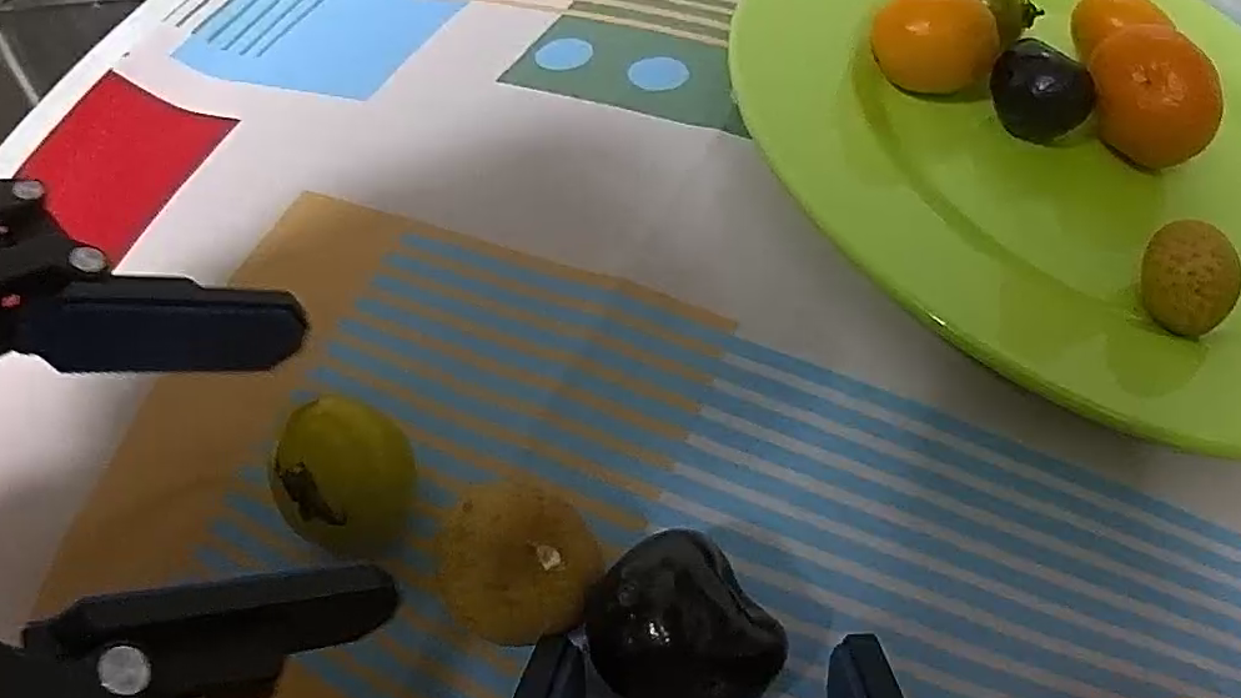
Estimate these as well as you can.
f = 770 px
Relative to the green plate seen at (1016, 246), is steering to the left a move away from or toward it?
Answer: Away from.
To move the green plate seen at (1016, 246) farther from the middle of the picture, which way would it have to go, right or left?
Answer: Right.
